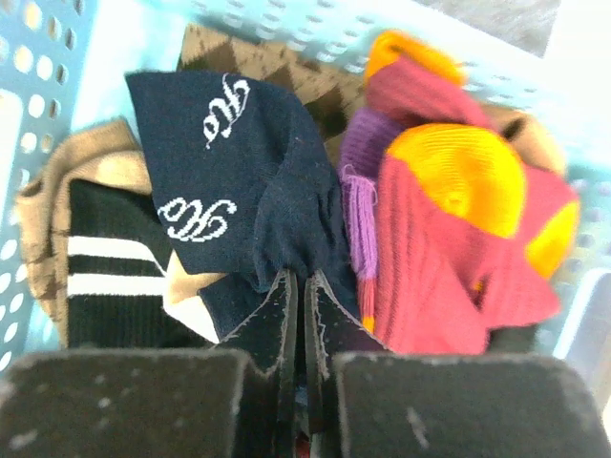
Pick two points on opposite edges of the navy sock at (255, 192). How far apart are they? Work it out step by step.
Real span ≈ 7.2 cm
Edge pixels: (158, 214), (336, 174)
Span in pixels = √((336 - 158)² + (214 - 174)²) = 182 px
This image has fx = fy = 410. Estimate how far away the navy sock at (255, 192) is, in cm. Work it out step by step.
Distance from the camera = focal length × real span / span in pixels = 410 × 7.2 / 182 = 16.2 cm
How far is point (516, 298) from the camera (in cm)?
19.9
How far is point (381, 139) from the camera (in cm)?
18.5
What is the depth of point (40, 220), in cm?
17.1
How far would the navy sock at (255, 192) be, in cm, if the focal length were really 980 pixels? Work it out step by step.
Distance from the camera = focal length × real span / span in pixels = 980 × 7.2 / 182 = 38.8 cm
